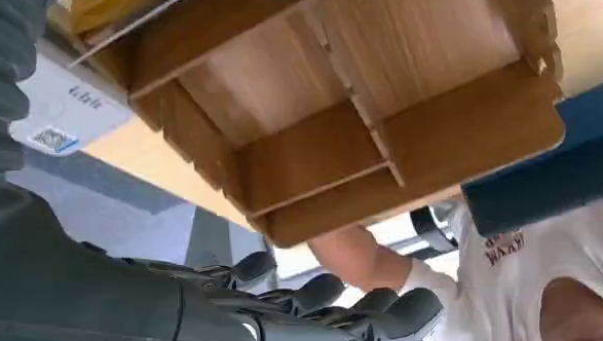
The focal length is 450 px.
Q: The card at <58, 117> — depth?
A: 0.314 metres.
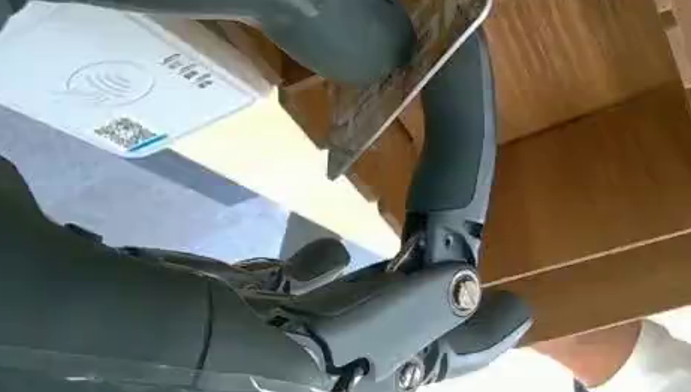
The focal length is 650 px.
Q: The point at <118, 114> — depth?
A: 0.280 metres.
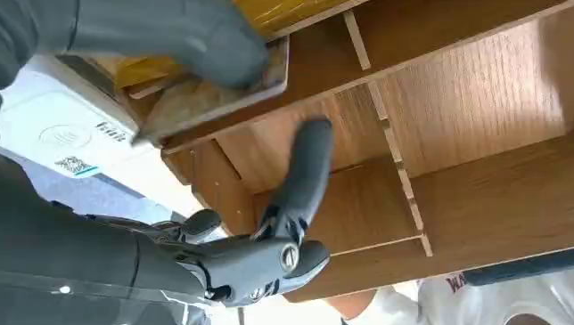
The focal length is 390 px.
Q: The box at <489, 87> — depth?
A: 0.221 metres.
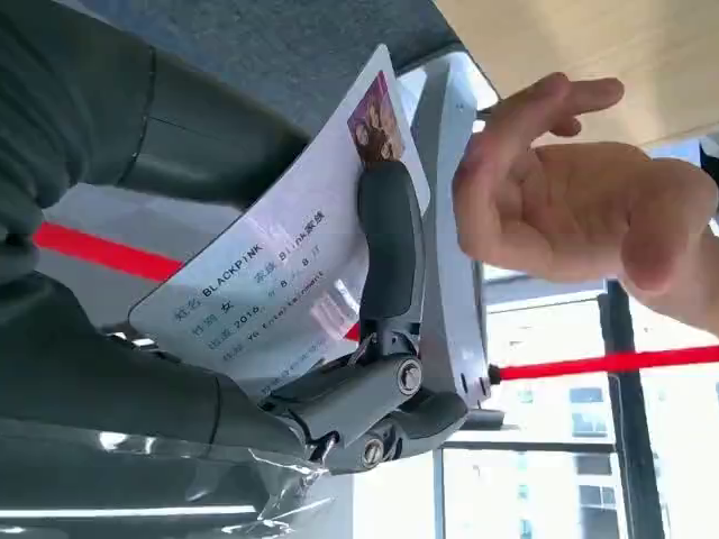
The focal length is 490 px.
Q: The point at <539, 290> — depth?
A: 2.736 metres.
